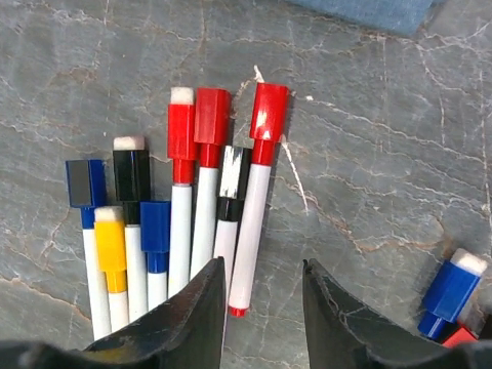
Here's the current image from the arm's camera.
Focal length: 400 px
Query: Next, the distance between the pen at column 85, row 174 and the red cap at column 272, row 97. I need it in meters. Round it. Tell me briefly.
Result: Best guess: 0.09 m.
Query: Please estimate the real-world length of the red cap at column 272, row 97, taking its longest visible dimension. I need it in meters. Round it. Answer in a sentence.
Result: It comes to about 0.03 m.
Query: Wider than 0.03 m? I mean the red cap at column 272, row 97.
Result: No
